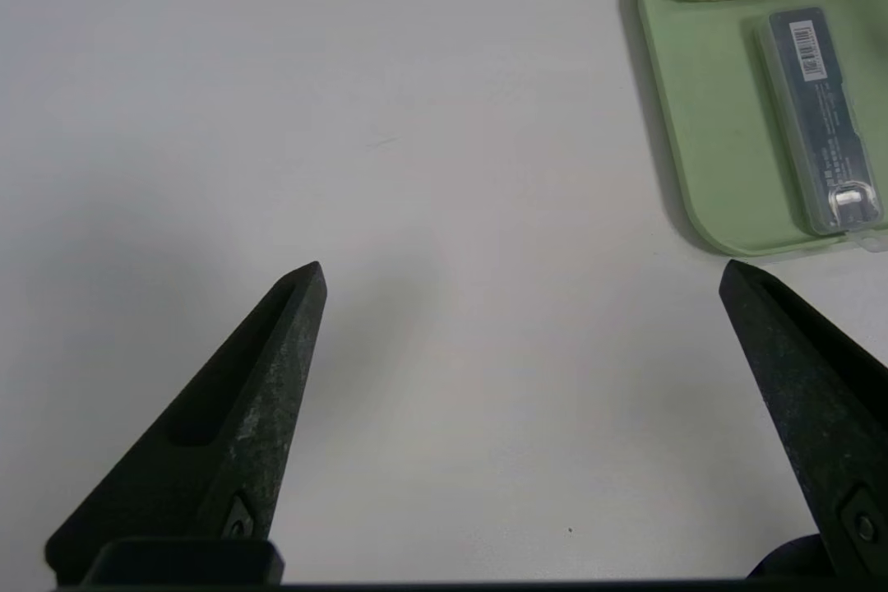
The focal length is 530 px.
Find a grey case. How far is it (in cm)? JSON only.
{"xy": [821, 123], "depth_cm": 28.0}
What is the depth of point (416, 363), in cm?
26.7
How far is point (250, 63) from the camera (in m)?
0.28
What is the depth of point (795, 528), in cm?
26.7
